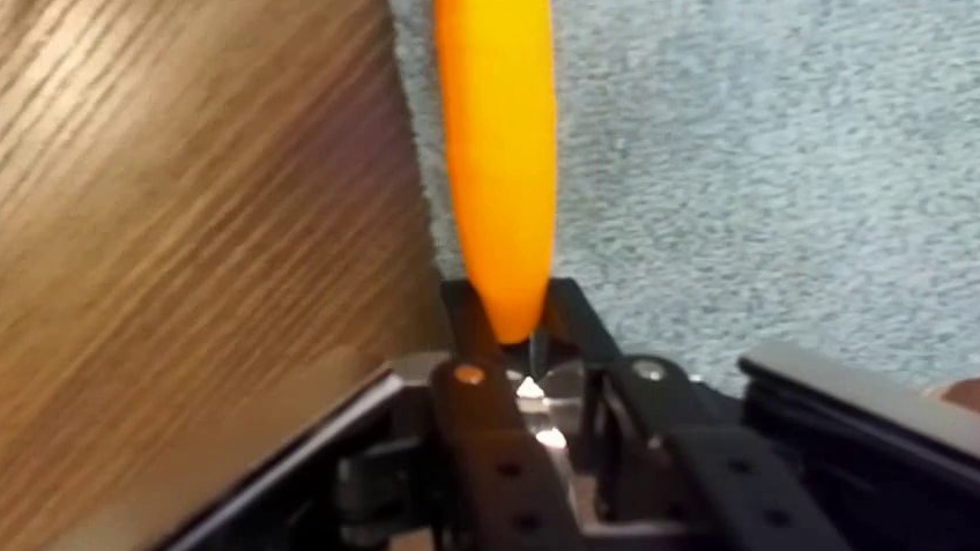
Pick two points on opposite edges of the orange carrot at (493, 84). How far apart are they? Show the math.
Actual size: about 2.1 cm
Edges: (441, 87), (554, 82)
Size in the image = sqrt((554 - 441)^2 + (87 - 82)^2) = 113 px
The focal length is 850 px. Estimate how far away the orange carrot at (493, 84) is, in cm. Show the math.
Distance from the camera = focal length * actual size / size in the image = 850 * 2.1 / 113 = 15.8 cm
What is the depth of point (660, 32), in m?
0.181
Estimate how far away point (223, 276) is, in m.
0.206
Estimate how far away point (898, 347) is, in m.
0.198
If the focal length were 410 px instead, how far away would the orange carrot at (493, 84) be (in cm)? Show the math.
Distance from the camera = focal length * actual size / size in the image = 410 * 2.1 / 113 = 7.6 cm
